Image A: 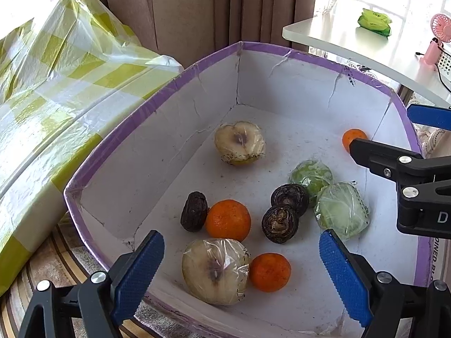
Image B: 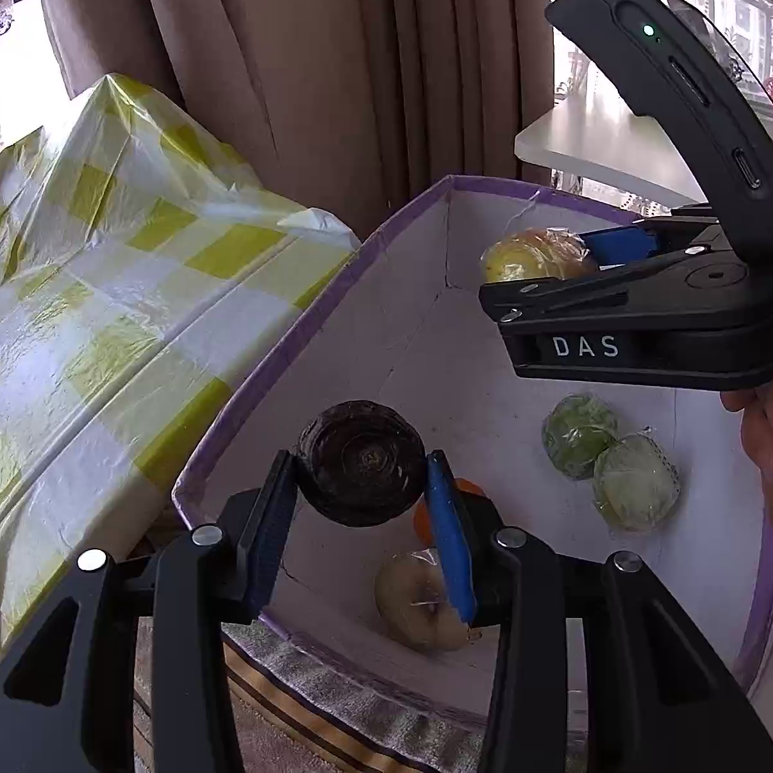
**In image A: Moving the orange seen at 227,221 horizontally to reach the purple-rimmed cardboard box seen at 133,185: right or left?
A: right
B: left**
B

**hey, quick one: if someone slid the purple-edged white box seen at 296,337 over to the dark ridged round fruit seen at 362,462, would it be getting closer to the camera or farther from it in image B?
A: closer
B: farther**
A

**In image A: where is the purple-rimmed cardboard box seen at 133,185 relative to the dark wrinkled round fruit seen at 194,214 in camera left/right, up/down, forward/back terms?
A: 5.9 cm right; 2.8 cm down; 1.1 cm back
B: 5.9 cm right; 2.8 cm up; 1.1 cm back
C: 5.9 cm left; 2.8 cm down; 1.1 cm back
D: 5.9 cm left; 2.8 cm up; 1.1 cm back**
D

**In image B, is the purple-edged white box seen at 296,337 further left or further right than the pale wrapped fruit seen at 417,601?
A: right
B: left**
B

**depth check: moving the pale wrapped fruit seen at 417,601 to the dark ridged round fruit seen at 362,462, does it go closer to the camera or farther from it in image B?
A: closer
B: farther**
A

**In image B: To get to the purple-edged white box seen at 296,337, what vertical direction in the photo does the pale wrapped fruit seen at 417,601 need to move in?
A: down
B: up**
B

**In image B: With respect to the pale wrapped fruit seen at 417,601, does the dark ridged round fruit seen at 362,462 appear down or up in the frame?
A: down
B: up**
B

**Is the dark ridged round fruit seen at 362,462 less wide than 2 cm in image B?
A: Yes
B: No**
B

